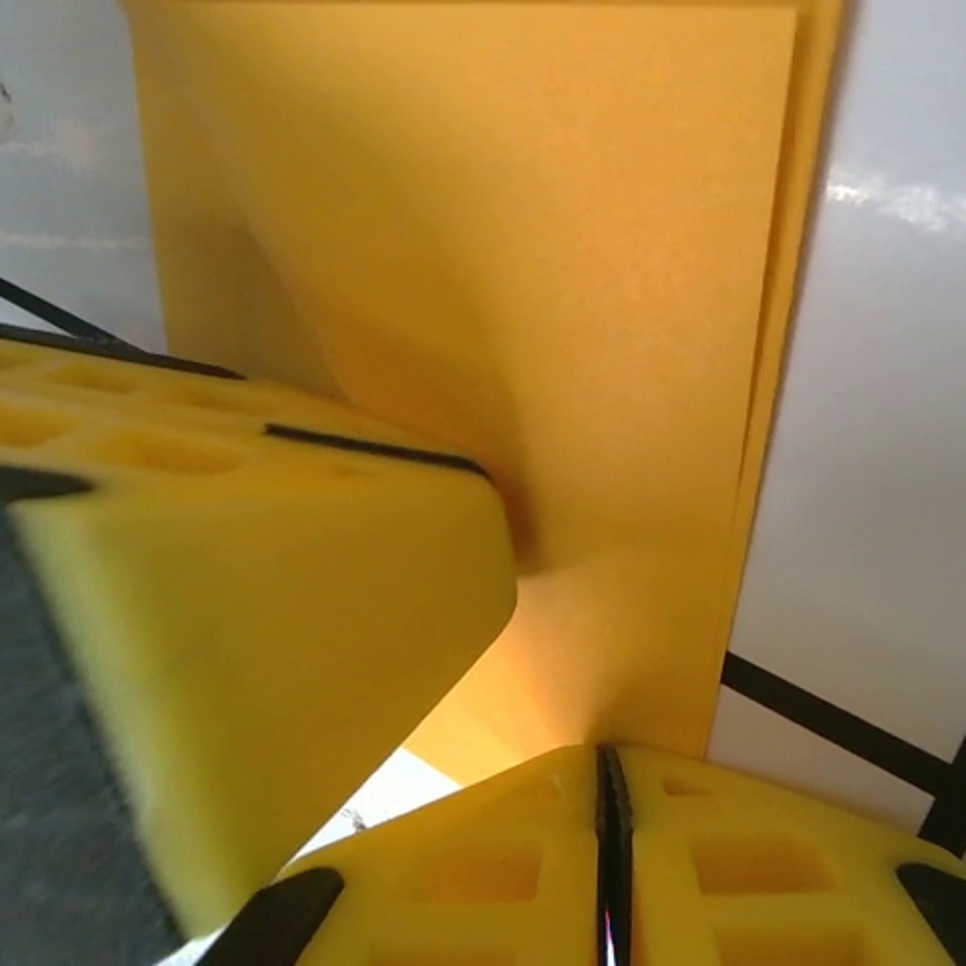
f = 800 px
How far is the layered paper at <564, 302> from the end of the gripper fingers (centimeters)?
Roughly 5.6cm.
